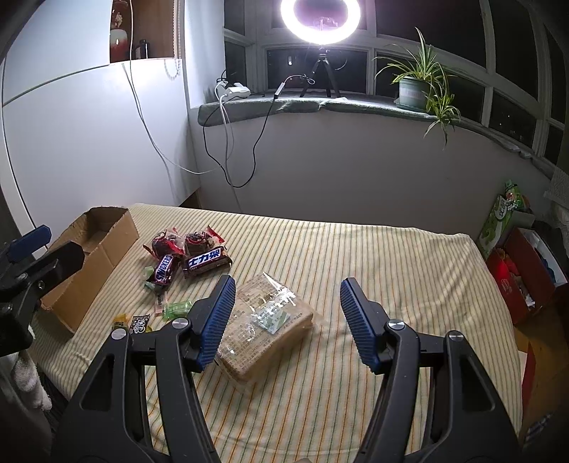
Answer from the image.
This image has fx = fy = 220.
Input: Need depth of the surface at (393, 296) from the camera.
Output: 10.1 in
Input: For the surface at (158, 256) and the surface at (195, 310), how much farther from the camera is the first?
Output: 8.7 in
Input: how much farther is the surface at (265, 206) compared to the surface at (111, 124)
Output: 16.9 in
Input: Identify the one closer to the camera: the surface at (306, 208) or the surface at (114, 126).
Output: The surface at (114, 126)
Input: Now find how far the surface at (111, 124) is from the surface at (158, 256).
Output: 15.0 in
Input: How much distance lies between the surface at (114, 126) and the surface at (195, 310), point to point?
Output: 22.3 in
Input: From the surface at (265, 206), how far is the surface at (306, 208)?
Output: 5.8 in
